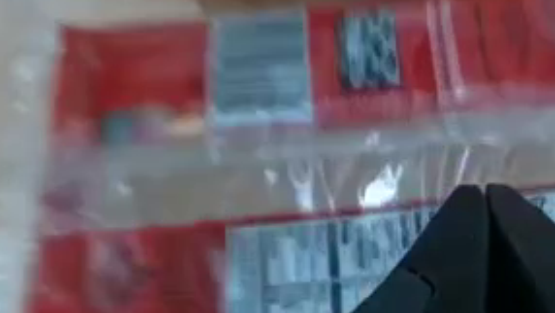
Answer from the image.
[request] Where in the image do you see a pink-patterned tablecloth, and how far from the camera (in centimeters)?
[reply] This photo doesn't show any pink-patterned tablecloth.
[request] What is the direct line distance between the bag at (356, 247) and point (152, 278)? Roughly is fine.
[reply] Around 5 centimeters, point to point.
